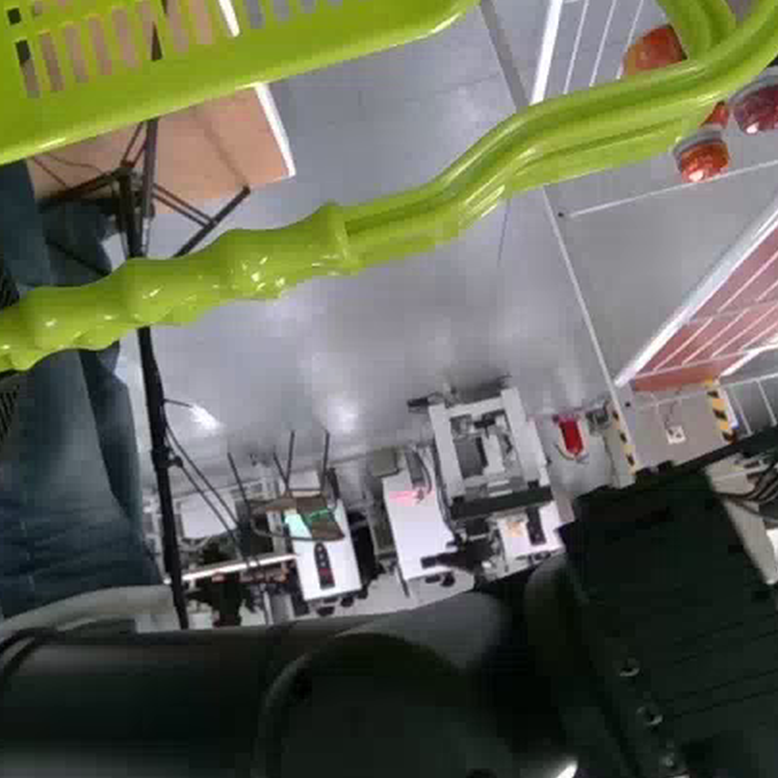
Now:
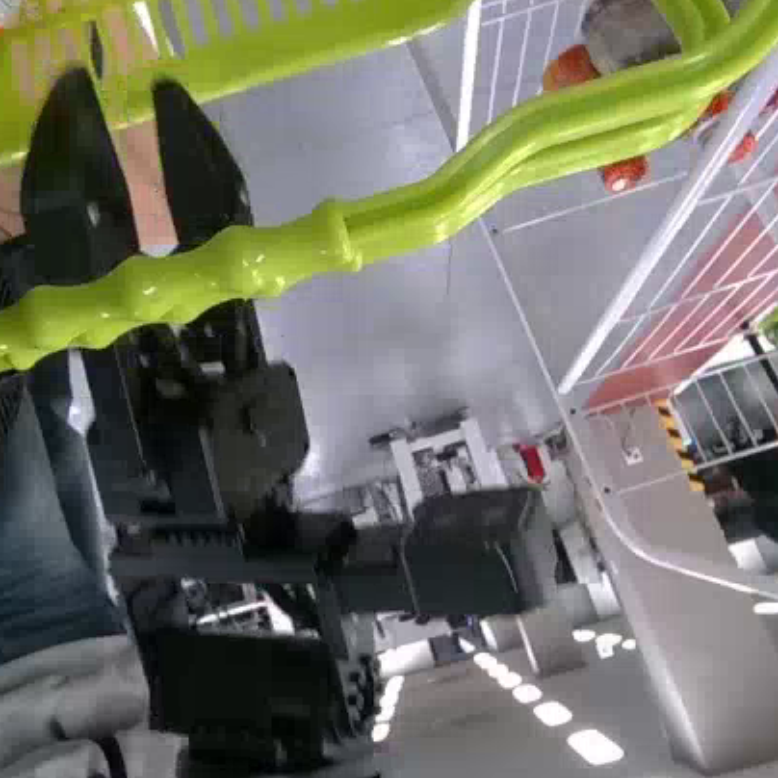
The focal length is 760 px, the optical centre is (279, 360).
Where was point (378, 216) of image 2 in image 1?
moved
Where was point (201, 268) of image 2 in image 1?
moved
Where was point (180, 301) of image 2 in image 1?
moved
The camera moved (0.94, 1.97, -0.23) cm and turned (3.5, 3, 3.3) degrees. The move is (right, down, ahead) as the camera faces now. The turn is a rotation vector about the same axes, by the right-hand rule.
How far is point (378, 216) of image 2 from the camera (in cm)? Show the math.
In image 1: it moved, so can't triangulate
Depth by eye ≈ 15.3 cm
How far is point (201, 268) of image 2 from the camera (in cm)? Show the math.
In image 1: it moved, so can't triangulate
Depth by eye ≈ 15.2 cm
